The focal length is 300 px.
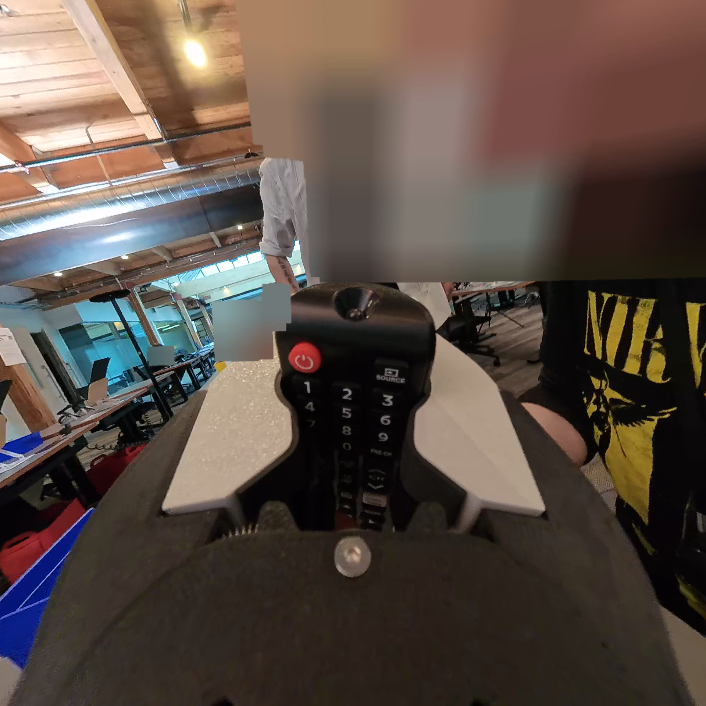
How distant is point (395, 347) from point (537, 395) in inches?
14.56

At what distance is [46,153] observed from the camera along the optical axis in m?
3.138

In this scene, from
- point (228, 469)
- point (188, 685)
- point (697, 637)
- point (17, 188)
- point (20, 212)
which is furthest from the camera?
point (17, 188)

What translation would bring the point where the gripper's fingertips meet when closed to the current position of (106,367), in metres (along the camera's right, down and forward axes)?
(-2.556, 0.164, 2.922)

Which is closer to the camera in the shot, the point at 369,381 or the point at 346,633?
the point at 346,633

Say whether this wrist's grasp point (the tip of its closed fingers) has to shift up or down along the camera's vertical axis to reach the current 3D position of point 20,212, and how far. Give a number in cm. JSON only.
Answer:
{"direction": "up", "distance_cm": 134.7}

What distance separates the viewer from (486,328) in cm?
393.0

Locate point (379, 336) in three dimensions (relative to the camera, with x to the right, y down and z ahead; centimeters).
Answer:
(0.7, -0.5, 8.1)

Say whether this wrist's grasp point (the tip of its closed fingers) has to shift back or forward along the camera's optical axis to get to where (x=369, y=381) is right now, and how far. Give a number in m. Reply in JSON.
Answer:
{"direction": "back", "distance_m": 0.057}

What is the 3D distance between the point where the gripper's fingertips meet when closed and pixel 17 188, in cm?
494.7

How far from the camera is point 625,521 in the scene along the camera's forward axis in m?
0.328

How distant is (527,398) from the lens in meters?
0.382

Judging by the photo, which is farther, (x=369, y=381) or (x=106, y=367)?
(x=106, y=367)

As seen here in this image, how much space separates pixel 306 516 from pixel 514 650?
0.075m

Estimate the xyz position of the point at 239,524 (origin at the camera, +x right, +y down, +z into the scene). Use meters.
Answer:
(-0.025, 0.038, 0.065)

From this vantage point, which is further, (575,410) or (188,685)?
(575,410)

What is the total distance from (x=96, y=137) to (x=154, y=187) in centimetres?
81.4

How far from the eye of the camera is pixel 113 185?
3213mm

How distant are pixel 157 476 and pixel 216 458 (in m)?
0.012

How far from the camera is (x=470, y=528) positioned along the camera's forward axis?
0.064 m

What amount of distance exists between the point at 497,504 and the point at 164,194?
4.181 m

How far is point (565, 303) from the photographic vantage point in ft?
1.049

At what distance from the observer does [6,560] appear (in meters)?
1.796

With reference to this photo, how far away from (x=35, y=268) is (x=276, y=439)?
200.57 inches

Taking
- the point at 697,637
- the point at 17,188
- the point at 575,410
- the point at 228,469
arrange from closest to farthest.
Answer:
1. the point at 228,469
2. the point at 697,637
3. the point at 575,410
4. the point at 17,188

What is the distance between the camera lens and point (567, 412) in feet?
1.118

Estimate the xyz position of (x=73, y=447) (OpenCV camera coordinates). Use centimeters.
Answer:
(-213.6, 72.1, 226.3)
